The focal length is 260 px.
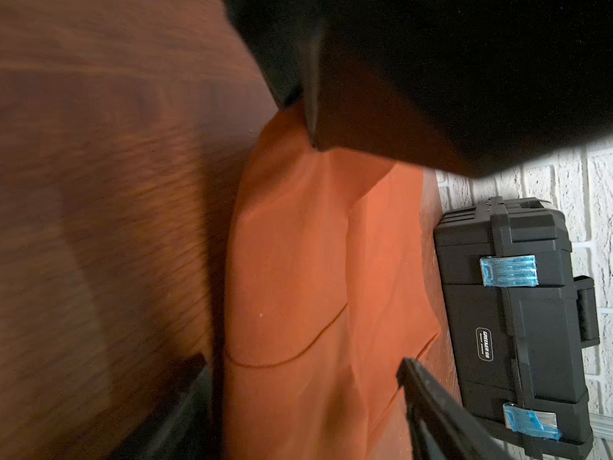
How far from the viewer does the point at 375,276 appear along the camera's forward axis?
7.47 inches

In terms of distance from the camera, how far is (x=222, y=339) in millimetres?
102

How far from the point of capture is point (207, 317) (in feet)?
0.321

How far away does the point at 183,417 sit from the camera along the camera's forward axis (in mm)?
76

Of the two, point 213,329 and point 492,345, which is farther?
point 492,345

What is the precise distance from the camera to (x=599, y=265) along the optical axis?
0.511 metres

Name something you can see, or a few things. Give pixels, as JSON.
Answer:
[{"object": "dark blurred mass", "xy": [472, 60]}]

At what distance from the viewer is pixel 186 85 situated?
0.327ft

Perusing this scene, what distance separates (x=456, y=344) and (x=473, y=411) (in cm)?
12.9

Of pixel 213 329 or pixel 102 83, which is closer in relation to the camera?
pixel 102 83

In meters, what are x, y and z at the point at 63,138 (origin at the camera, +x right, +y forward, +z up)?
(-0.064, 0.069, 0.023)

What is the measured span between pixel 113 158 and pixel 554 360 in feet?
1.901

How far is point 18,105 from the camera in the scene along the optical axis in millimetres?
63

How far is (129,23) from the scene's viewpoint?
0.085 m

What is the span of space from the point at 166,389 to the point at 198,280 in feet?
0.109

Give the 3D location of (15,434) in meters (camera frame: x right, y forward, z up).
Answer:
(-0.065, 0.059, -0.042)

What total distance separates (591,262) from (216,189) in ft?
2.458
